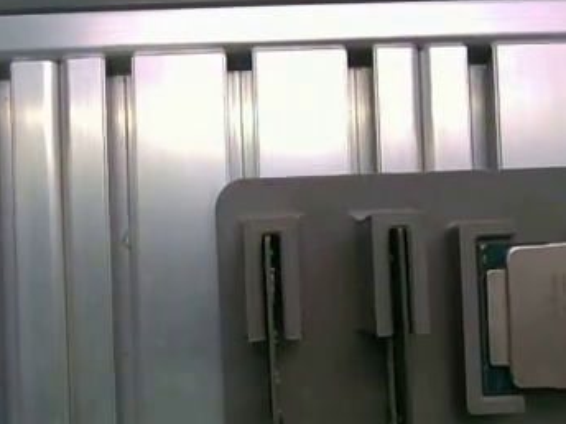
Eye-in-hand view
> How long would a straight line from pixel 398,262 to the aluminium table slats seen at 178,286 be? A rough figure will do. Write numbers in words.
three inches
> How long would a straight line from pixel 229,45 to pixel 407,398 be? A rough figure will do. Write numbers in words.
five inches
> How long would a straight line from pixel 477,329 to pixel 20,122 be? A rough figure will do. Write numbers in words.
six inches
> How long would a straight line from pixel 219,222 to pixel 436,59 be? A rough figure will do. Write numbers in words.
four inches
